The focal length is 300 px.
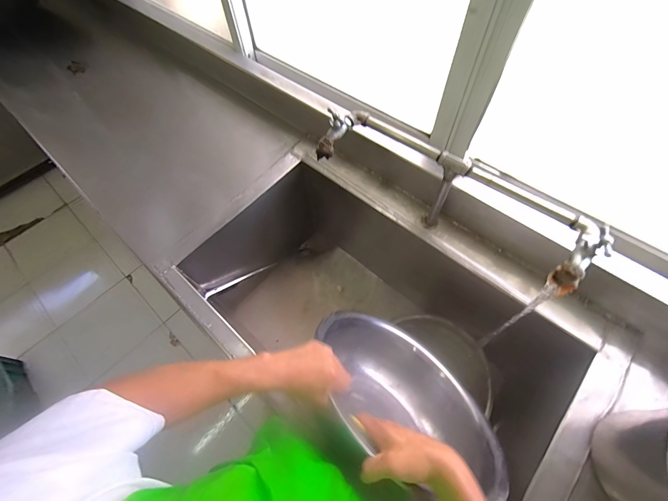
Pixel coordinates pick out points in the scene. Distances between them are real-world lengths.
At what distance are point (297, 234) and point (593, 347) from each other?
2.893 feet

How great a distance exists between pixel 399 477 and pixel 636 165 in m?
0.937

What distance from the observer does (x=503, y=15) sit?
1.674 feet

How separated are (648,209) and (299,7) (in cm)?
122.0

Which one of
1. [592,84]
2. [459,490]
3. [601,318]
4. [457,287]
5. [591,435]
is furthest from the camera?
[457,287]

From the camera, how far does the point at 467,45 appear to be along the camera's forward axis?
1.885 ft

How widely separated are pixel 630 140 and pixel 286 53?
1.105 m

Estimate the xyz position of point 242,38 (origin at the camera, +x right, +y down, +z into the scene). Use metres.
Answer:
(-0.304, -0.706, 1.004)

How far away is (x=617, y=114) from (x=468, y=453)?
0.888 meters

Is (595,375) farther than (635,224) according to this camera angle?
No

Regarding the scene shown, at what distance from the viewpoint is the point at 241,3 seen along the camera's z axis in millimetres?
937

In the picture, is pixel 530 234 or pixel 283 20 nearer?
pixel 530 234

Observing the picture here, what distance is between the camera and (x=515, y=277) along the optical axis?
0.666 metres

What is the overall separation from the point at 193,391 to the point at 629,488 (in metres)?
0.680

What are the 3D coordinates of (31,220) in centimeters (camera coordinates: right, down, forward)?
(-193.1, -19.3, 192.8)

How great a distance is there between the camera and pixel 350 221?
1170 mm

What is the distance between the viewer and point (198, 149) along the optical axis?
127.5 centimetres

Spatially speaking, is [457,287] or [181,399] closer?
[181,399]

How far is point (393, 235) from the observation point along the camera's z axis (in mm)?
1135

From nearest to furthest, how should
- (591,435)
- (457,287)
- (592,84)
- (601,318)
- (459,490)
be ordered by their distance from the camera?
(459,490)
(591,435)
(601,318)
(592,84)
(457,287)

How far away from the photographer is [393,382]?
77.5cm

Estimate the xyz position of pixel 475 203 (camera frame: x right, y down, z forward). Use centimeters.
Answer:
(34.0, -11.3, 72.4)

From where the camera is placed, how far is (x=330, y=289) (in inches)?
43.86
